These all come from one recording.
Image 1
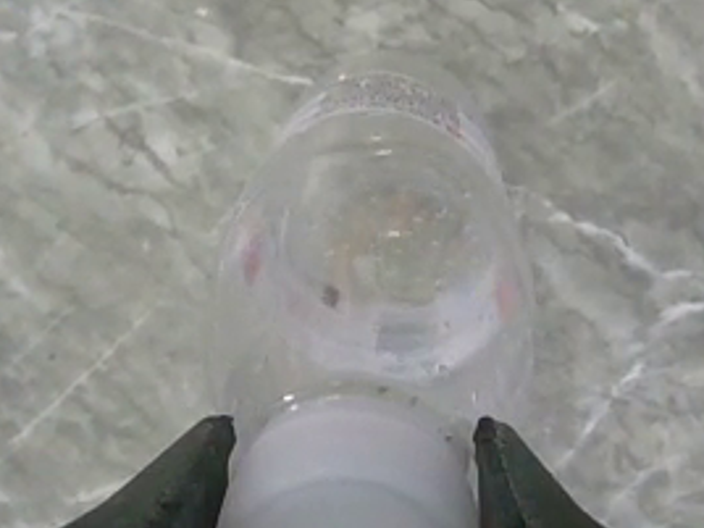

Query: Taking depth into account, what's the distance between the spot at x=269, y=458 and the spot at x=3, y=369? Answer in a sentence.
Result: The actual distance between the spot at x=269, y=458 and the spot at x=3, y=369 is close to 12.2in.
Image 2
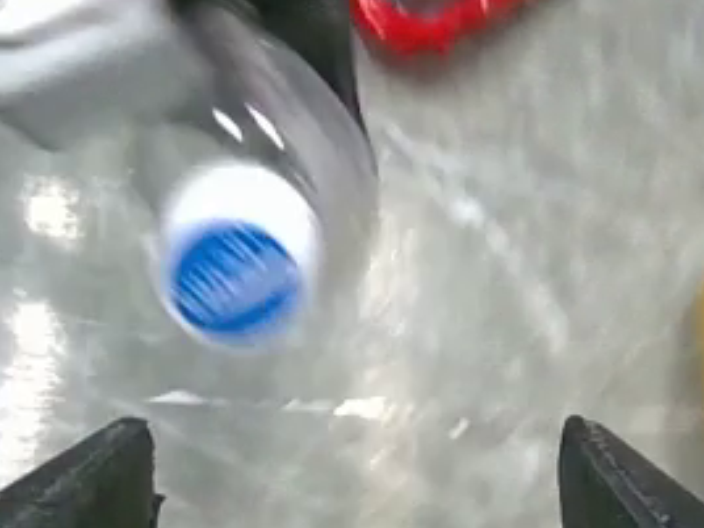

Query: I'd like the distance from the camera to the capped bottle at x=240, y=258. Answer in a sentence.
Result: In this image, the depth of the capped bottle at x=240, y=258 is roughly 7.5in.
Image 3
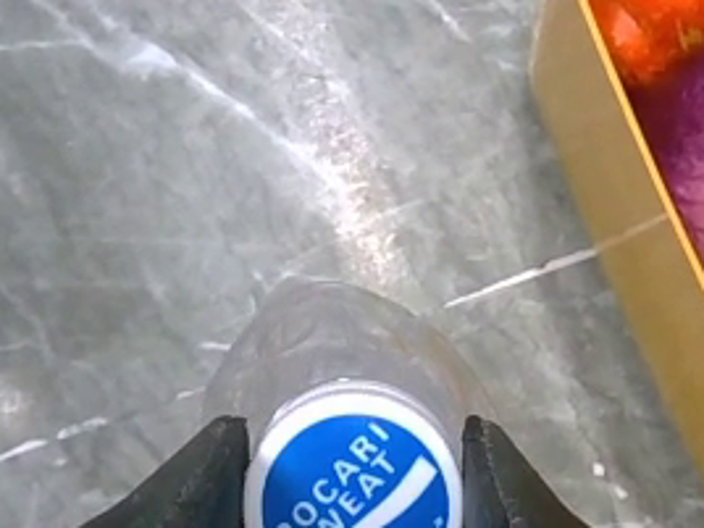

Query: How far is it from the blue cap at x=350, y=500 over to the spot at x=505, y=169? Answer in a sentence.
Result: Between the blue cap at x=350, y=500 and the spot at x=505, y=169, the distance is 9.3in.
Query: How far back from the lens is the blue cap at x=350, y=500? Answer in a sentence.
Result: The blue cap at x=350, y=500 lies at roughly 5.2in from the camera.
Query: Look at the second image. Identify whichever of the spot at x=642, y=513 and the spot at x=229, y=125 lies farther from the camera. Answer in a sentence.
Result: Checking the spot at x=642, y=513 against the spot at x=229, y=125, the farther from the camera turns out to be the spot at x=229, y=125.
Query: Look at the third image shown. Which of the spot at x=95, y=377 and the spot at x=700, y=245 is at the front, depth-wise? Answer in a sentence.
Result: Of the spot at x=95, y=377 and the spot at x=700, y=245, the camera is closer to the spot at x=700, y=245.
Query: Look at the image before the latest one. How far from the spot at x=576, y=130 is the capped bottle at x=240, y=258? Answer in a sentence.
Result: From the capped bottle at x=240, y=258 to the spot at x=576, y=130 it is 17.1in.
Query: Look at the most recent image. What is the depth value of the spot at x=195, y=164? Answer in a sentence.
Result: Judging by eye, the spot at x=195, y=164 is 13.9in from the camera.
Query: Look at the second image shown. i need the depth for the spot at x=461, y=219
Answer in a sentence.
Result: Measured from the camera, the spot at x=461, y=219 is 22.1in away.
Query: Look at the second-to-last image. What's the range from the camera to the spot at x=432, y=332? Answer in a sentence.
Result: Seen from the camera, the spot at x=432, y=332 lies at a depth of 21.1in.
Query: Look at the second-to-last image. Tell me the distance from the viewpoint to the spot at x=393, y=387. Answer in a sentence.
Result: From the lens, the spot at x=393, y=387 is about 20.5in away.
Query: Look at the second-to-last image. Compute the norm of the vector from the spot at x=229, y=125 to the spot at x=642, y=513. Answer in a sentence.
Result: The direct distance between the spot at x=229, y=125 and the spot at x=642, y=513 works out to 5.7in.
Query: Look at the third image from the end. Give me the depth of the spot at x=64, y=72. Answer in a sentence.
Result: The spot at x=64, y=72 has a depth from the camera of 14.8in.
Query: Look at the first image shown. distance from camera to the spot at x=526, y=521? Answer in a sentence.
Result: In camera coordinates, the spot at x=526, y=521 has a depth of 4.0in.
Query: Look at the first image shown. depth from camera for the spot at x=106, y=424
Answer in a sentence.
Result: The camera depth at the spot at x=106, y=424 is 16.4in.
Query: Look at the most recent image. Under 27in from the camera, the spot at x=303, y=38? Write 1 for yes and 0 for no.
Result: 1
